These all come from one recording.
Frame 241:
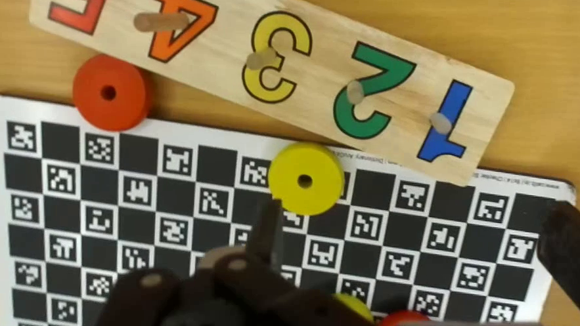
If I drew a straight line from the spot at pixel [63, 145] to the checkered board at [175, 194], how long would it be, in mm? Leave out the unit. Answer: 61
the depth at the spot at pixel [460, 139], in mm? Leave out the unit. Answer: 215
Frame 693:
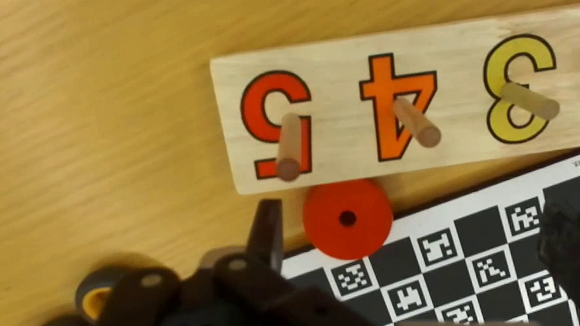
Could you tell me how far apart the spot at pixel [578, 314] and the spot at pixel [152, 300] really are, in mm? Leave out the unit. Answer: 206
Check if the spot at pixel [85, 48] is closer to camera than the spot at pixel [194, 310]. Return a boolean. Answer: false
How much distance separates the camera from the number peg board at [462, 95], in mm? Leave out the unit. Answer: 174
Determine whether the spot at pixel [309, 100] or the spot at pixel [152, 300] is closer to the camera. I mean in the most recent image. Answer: spot at pixel [152, 300]
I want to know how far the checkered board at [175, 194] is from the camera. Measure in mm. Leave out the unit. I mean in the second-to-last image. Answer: 253
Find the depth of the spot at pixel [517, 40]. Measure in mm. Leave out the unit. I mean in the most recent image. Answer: 166
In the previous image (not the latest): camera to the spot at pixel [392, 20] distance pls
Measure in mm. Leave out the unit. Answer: 216
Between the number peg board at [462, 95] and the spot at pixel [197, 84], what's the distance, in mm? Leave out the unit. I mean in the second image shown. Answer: 99
